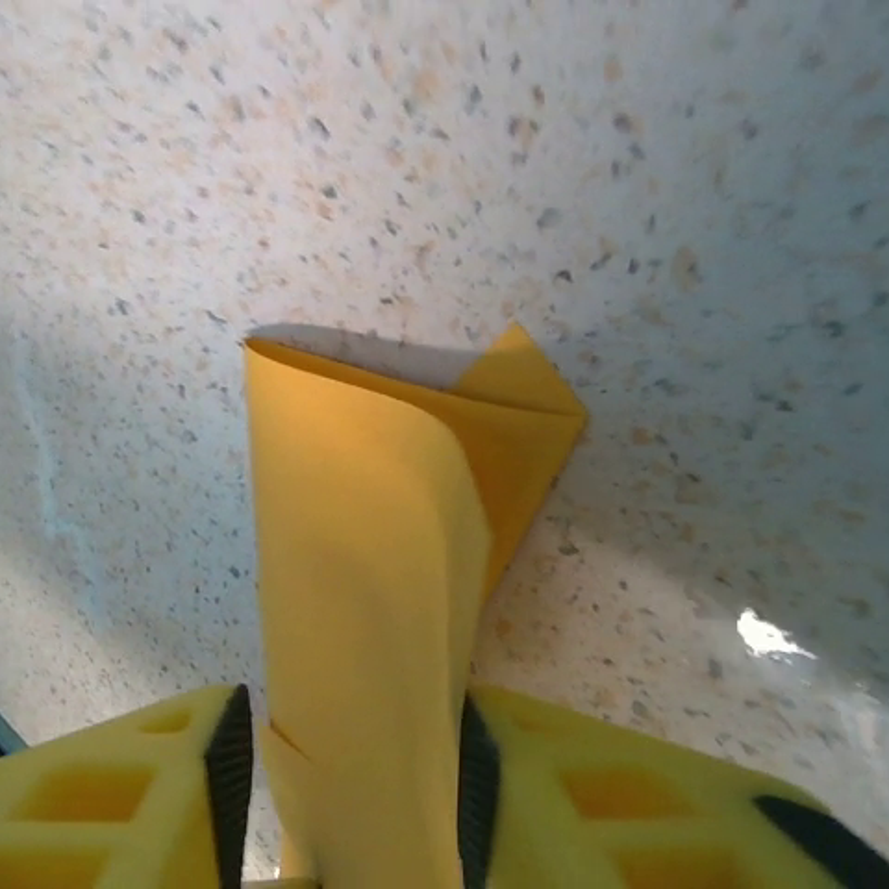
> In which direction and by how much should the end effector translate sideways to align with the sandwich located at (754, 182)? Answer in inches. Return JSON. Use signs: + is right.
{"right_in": null}
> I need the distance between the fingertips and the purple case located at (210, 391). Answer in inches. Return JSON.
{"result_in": null}
